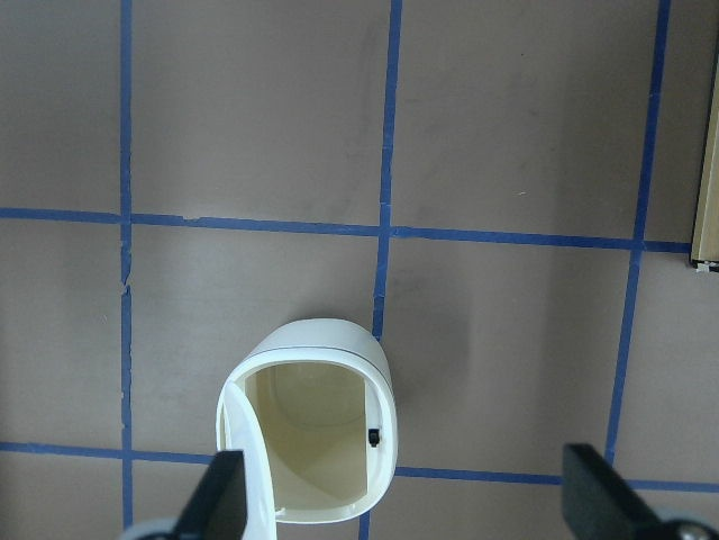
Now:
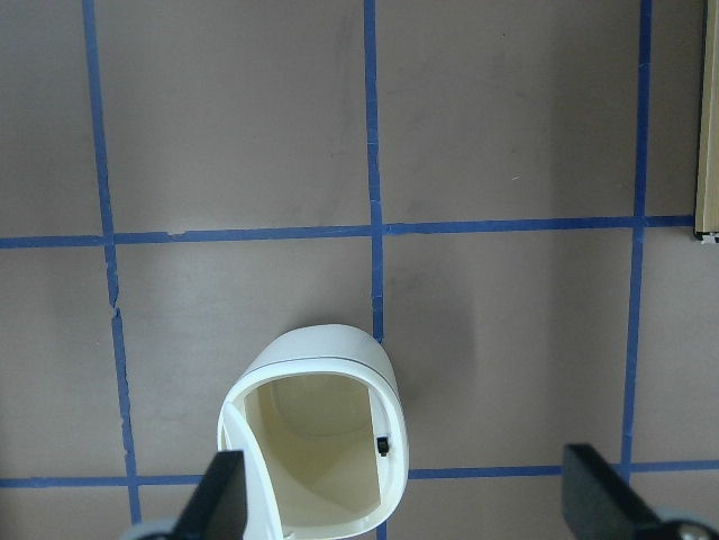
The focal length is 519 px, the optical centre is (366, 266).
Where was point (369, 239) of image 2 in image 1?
[376, 239]
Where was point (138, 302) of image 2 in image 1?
[149, 281]
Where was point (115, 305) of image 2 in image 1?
[126, 282]
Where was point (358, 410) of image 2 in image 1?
[352, 403]
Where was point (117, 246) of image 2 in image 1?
[133, 226]
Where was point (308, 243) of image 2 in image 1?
[317, 238]
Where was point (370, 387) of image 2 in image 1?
[366, 380]
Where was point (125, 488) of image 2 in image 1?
[119, 461]
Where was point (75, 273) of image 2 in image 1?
[90, 249]
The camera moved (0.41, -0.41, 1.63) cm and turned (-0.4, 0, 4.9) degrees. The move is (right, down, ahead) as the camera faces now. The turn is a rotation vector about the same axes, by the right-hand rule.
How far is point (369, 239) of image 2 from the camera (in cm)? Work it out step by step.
In image 1: (376, 239)
Lens distortion: small
Corrected for the turn = (376, 239) rotated by (0.4, 0, -4.9) degrees = (374, 235)
Disparity in x = 374 - 369 = 5 px, too small to triangulate
Depth by eye ≈ 46.7 cm
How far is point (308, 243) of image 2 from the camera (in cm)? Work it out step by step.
In image 1: (317, 238)
Lens distortion: small
Corrected for the turn = (317, 238) rotated by (0.4, 0, -4.9) degrees = (315, 239)
Disparity in x = 315 - 308 = 7 px, too small to triangulate
Depth by eye ≈ 46.8 cm
